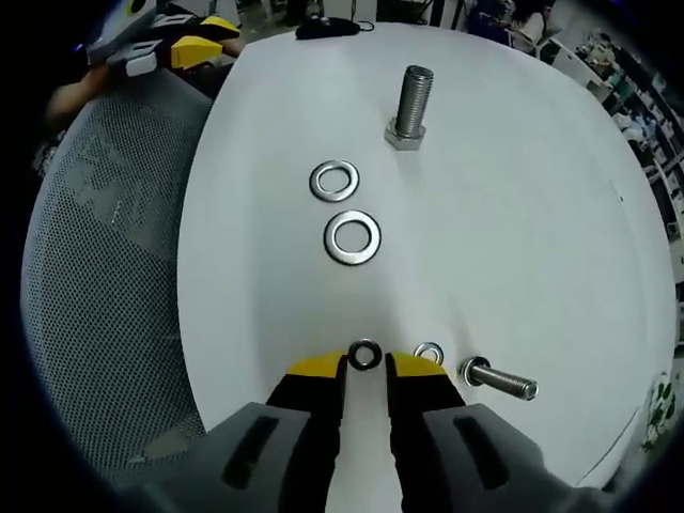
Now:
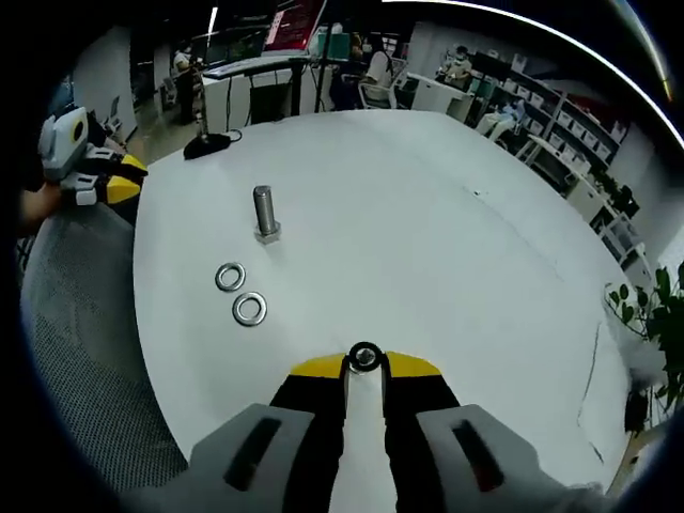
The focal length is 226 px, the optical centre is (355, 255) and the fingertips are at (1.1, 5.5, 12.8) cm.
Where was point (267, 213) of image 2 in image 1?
[416, 107]
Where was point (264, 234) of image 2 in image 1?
[401, 136]
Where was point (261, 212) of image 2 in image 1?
[407, 103]
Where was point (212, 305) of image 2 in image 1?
[296, 213]
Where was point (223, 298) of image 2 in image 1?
[316, 209]
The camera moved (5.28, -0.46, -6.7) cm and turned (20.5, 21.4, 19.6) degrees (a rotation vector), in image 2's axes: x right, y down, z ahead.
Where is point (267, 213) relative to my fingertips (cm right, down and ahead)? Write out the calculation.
In image 1: (416, 107)
Lens distortion: too large to triangulate
Depth ≈ 22.4 cm
Right of the camera ≈ -9.3 cm
Down from the camera ≈ -4.5 cm
From the fingertips = (right, down, depth) − fingertips = (-9.3, -4.5, 22.4) − (1.1, 5.5, 12.8) = (-10.4, -10.0, 9.6) cm
Between the fingers? no
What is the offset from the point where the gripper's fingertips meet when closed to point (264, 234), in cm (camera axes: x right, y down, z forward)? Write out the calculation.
In image 1: (401, 136)
Lens distortion: too large to triangulate
Depth ≈ 24.2 cm
Right of the camera ≈ -10.4 cm
Down from the camera ≈ -2.4 cm
From the fingertips = (right, down, depth) − fingertips = (-10.4, -2.4, 24.2) − (1.1, 5.5, 12.8) = (-11.5, -7.9, 11.4) cm
Between the fingers? no
